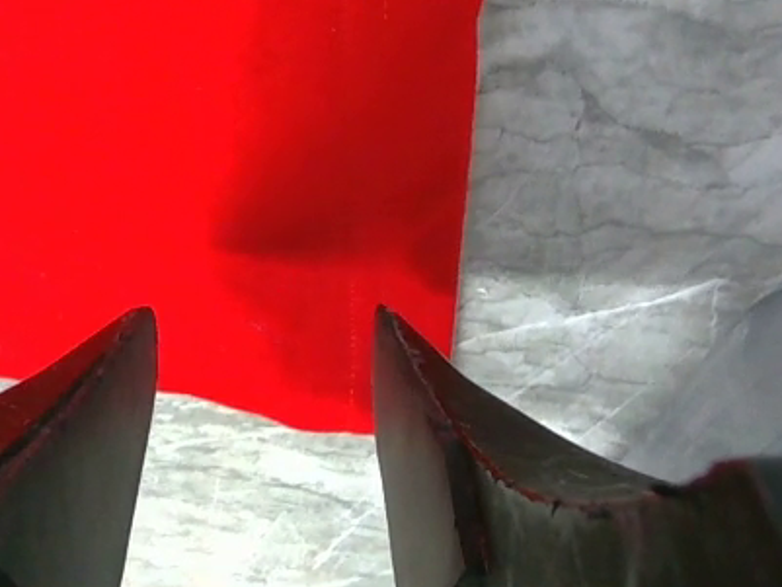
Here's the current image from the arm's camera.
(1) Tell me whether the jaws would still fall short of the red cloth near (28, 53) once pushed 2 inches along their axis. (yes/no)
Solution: no
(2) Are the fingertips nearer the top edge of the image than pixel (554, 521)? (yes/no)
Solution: yes
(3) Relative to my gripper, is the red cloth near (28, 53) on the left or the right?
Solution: left
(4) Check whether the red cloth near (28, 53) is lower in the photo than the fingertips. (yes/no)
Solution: no
